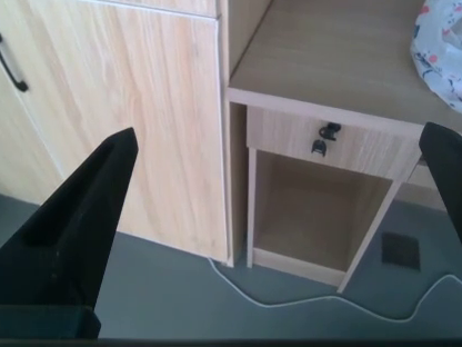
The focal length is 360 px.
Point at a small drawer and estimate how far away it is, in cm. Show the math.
Position in the image: (368, 151)
Opposite edges: (248, 125), (416, 162)
Size in the image = √((416 - 248)² + (162 - 125)²) = 172 px
Physical size ≈ 28.5 cm
Distance from the camera = focal length · physical size / size in the image = 360 · 28.5 / 172 = 59.7 cm
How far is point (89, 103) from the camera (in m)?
0.693
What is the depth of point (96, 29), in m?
0.561
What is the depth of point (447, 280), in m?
1.051
